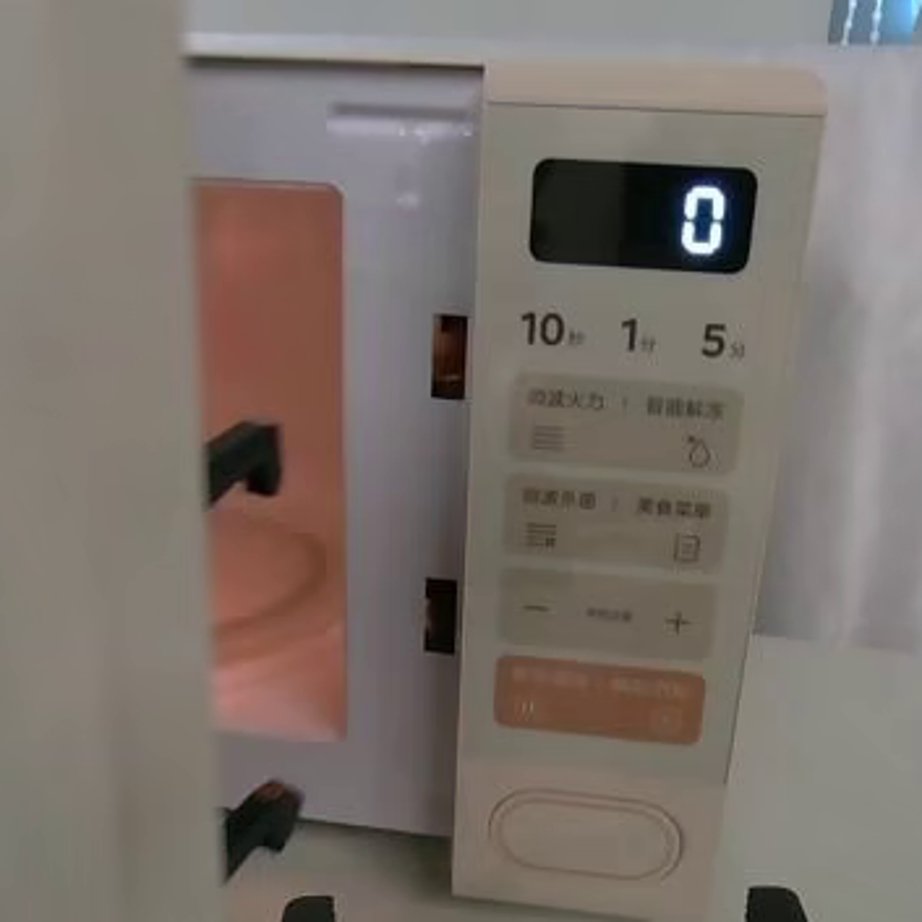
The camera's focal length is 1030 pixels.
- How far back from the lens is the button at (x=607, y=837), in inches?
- Around 11.9 in.
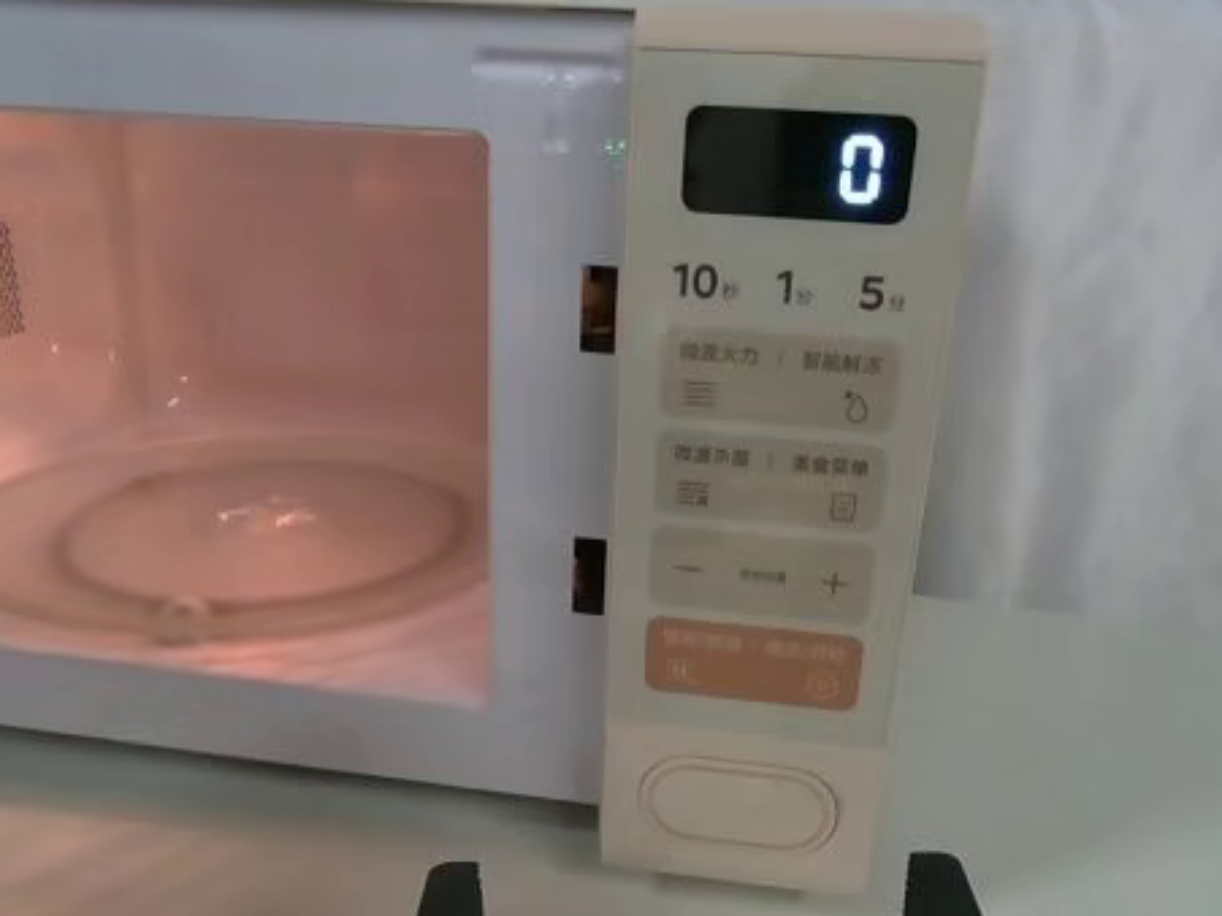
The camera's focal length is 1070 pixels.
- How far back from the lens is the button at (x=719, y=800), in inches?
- Around 12.0 in.
